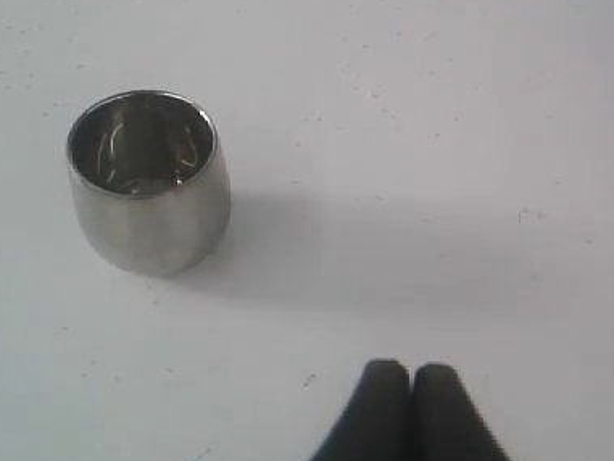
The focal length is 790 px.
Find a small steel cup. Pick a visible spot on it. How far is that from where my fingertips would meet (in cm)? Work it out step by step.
Where the fingertips would meet: pixel (408, 427), depth ≈ 12.0 cm
Small steel cup: pixel (144, 149), depth ≈ 41.0 cm
Ahead = object depth − fingertip depth = 41.0 − 12.0 = 29.0 cm
Right of the fingertips ≈ -13.7 cm
Down from the fingertips ≈ -6.7 cm
Distance = √(ahead² + right² + down²) = √(29.0² + (-13.7)² + (-6.7)²) = 32.8 cm
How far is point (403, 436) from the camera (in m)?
0.099
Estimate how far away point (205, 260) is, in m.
0.428
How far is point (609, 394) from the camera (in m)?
0.406
